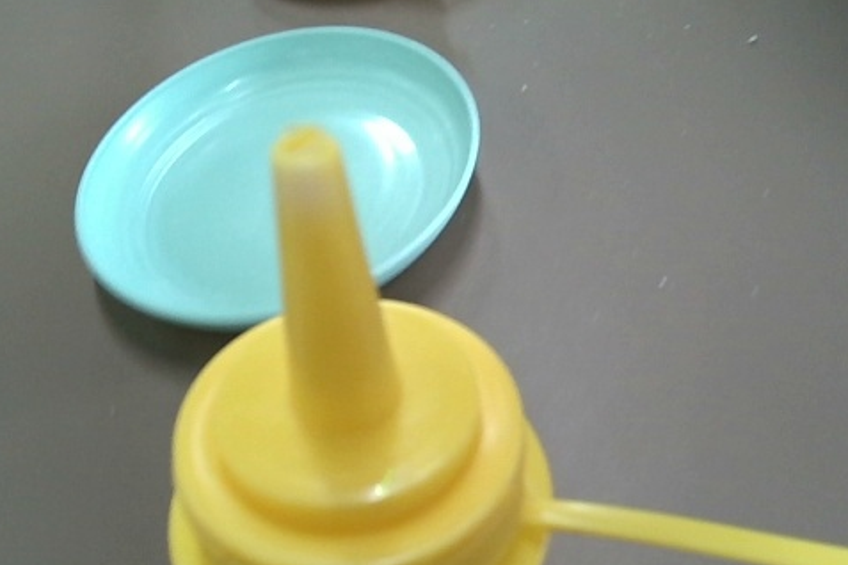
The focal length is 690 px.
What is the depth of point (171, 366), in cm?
30.5
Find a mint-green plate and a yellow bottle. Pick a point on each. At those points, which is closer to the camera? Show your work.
Mint-green plate: pixel (176, 231), depth ≈ 34.0 cm
Yellow bottle: pixel (361, 475), depth ≈ 7.1 cm
Depths: 7.1 < 34.0
Closer: yellow bottle
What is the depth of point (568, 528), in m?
0.245
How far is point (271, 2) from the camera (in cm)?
45.0
